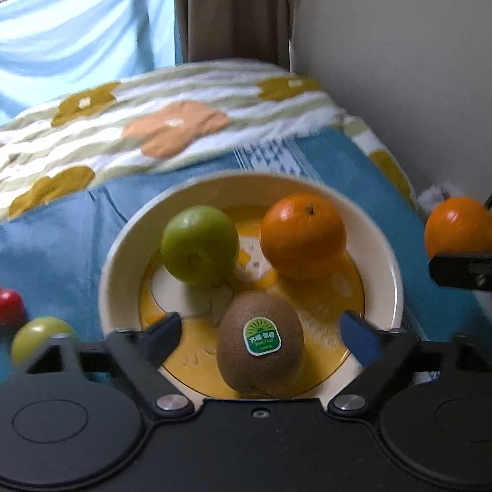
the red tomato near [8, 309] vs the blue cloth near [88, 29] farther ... the blue cloth
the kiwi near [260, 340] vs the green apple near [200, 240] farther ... the green apple
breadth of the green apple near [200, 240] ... 5.0 cm
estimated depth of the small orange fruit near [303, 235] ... 18.5 cm
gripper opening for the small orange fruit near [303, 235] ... 5.7 cm
